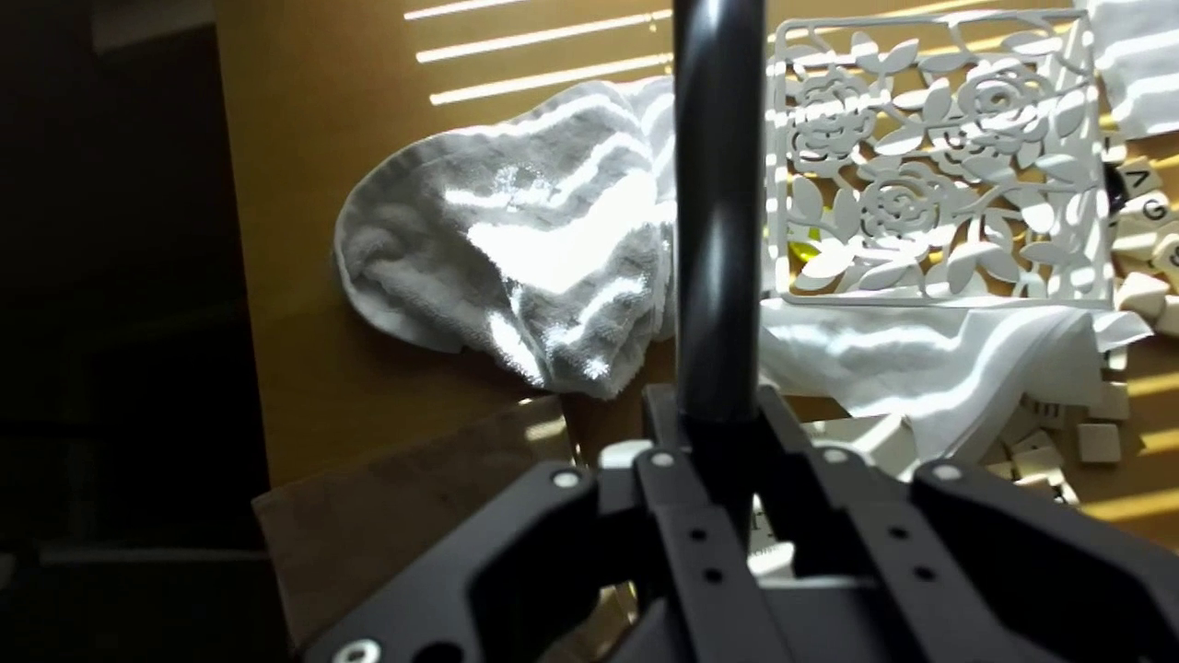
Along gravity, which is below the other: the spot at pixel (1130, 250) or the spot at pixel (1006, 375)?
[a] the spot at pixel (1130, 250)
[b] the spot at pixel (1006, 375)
a
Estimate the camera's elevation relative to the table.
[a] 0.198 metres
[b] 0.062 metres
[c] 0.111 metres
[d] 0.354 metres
d
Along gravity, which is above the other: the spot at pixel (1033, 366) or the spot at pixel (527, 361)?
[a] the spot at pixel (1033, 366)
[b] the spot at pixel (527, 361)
a
